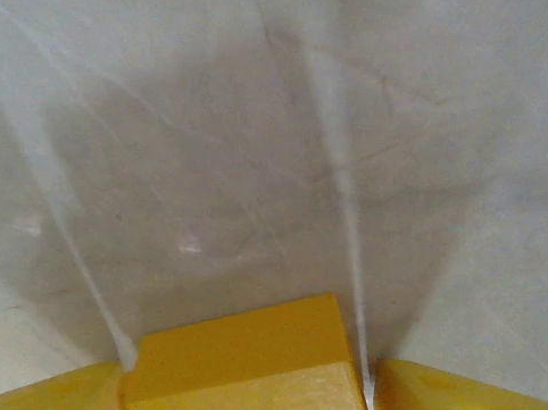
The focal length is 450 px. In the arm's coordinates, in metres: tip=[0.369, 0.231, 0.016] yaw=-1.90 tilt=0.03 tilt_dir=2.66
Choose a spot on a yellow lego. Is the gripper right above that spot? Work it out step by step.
Yellow lego: pixel (246, 399)
Spot straight below the gripper: (249, 384)
Offset right in the image ≈ -0.001 m
Offset up in the image ≈ 0.012 m, ignoring height (the point only appears below the landing spot because of the viewpoint)
Image right, in the arm's axes = (cos(yaw), sin(yaw)) = (cos(-1.90), sin(-1.90)) = (-0.323, -0.946)
Image up, in the arm's axes = (-sin(yaw), cos(yaw)) = (0.946, -0.323)
Move = offset right × image right + offset up × image up = -0.001 × (-0.323, -0.946) + 0.012 × (0.946, -0.323) = (0.012, -0.003) m
Goal = tip + move = (0.369, 0.231) + (0.012, -0.003) = (0.381, 0.228) m
Length of the move = √(0.012² + (-0.003)²) = 0.012 m
Lined up (within 0.02 m)? 0.012 < 0.02, so yes
